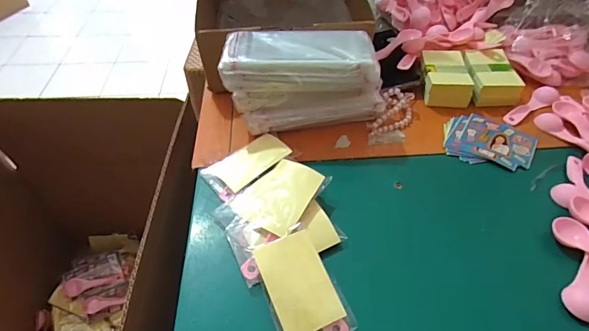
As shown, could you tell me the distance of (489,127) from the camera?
52.3cm

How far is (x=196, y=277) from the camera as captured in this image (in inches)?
15.39

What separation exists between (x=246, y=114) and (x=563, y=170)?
1.377 feet

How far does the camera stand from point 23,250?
73.6 cm

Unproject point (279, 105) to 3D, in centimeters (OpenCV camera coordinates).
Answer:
(-2.0, -7.8, 49.0)

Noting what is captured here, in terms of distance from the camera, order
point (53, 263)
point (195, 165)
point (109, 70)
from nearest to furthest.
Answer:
point (195, 165) → point (53, 263) → point (109, 70)

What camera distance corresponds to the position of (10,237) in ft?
2.324

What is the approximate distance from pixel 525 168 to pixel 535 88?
7.23 inches

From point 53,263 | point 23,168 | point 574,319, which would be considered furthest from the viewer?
point 53,263

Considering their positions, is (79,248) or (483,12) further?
(79,248)

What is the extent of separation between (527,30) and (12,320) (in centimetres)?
104.6

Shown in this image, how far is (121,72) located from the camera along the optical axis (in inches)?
77.11

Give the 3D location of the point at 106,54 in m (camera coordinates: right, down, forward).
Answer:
(-1.023, -0.605, 2.030)

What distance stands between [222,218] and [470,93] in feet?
1.309

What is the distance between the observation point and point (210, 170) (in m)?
0.486

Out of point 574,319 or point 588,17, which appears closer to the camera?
point 574,319

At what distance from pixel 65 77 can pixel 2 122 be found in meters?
1.547

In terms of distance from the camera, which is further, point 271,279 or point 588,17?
point 588,17

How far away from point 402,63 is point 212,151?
319 millimetres

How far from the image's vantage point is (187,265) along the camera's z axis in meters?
0.400

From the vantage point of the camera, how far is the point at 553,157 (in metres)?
0.494

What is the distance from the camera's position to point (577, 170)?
471mm

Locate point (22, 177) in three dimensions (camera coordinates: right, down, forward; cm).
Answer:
(-52.8, 2.4, 72.4)
